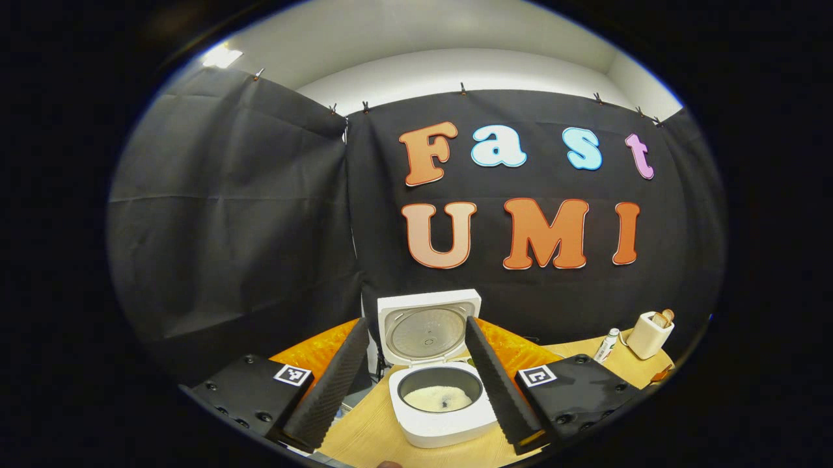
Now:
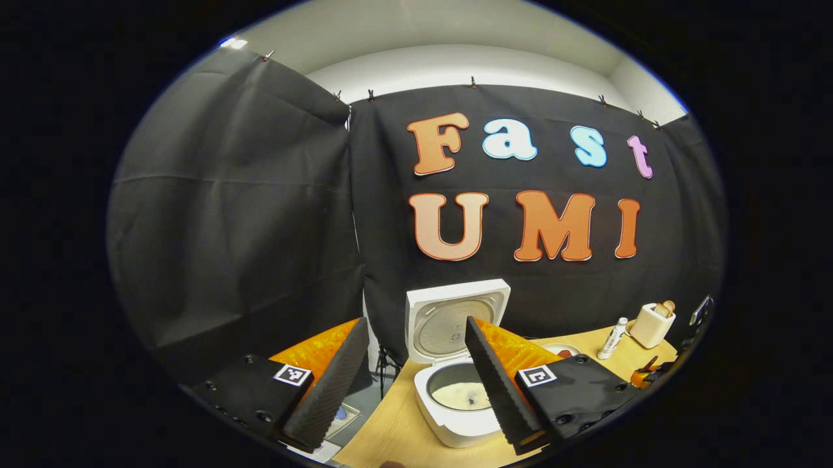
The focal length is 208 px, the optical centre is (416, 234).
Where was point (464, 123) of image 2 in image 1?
[453, 132]
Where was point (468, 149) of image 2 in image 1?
[457, 158]
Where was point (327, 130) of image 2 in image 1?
[323, 144]
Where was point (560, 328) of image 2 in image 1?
[549, 337]
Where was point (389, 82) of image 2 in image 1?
[383, 91]
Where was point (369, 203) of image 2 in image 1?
[365, 213]
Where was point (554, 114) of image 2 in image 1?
[545, 116]
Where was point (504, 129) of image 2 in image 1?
[492, 135]
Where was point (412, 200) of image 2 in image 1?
[405, 210]
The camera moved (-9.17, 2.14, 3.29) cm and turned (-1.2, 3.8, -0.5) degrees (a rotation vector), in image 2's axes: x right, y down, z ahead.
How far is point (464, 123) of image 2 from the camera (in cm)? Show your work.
In image 1: (453, 132)
Lens distortion: too large to triangulate
Depth by eye ≈ 74.1 cm
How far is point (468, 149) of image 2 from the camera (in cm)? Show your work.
In image 1: (457, 158)
Lens distortion: too large to triangulate
Depth by eye ≈ 74.7 cm
